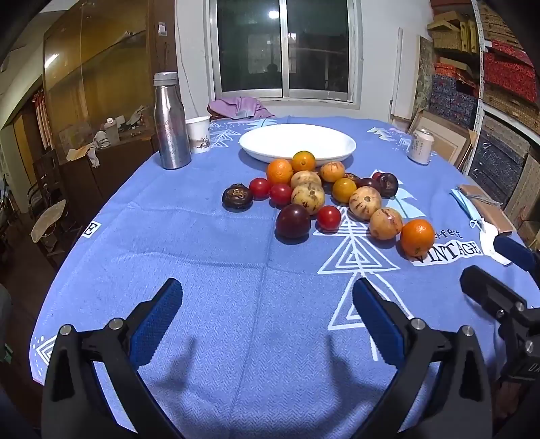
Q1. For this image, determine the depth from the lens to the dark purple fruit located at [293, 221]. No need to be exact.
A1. 9 in.

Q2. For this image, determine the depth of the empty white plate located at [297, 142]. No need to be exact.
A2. 19 in.

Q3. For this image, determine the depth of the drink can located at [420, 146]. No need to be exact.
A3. 16 in.

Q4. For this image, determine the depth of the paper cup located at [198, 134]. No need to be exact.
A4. 18 in.

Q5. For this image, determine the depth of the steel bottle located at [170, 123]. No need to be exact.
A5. 14 in.

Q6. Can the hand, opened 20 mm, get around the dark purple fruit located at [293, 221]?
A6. No.

